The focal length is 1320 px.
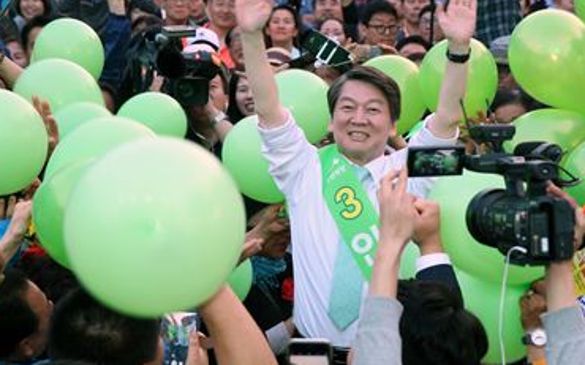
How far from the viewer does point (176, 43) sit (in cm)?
538

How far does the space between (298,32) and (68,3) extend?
166 centimetres

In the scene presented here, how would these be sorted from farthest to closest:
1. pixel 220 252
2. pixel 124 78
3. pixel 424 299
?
pixel 124 78, pixel 424 299, pixel 220 252

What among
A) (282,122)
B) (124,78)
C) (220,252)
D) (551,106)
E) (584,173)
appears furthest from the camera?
(124,78)

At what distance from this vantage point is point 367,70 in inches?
161

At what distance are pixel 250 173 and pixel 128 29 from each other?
2640 mm

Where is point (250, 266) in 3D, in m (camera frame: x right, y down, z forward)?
(-0.14, 0.27, 4.33)

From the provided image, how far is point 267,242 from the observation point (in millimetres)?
4617

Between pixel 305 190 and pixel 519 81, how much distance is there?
1.76 metres

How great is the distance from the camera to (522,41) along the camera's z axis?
537 cm

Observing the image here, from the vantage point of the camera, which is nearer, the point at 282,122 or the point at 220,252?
the point at 220,252

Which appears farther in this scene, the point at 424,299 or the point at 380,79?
the point at 380,79

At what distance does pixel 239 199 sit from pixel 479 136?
0.92 m

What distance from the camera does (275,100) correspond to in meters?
3.91

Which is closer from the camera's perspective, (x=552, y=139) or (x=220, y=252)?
(x=220, y=252)

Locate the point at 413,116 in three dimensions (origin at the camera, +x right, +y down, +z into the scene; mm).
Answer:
(532, -292, 5800)

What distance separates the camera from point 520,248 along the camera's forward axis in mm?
2720

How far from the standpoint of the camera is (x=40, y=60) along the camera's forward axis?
18.5ft

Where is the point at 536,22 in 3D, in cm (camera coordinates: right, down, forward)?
(100, -65, 537)

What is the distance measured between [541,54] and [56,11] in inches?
139

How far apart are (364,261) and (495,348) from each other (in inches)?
18.0

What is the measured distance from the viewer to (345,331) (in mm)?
3902

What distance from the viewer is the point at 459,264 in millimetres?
3960
